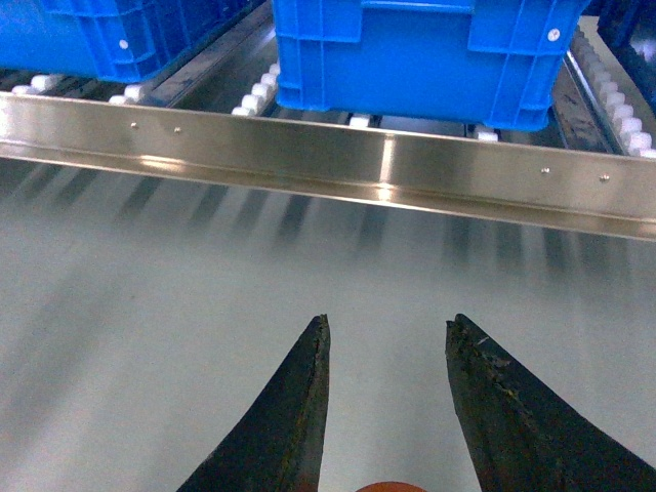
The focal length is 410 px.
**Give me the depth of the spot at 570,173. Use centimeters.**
Approx. 41.7 centimeters.

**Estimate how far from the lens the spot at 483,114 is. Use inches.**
Approx. 18.4 inches.

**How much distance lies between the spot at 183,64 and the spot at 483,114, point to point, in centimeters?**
Approx. 43.4 centimeters.

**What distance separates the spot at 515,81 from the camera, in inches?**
Approx. 17.1 inches.

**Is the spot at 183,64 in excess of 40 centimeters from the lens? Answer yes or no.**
Yes.

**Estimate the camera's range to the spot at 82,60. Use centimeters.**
Approx. 54.6 centimeters.

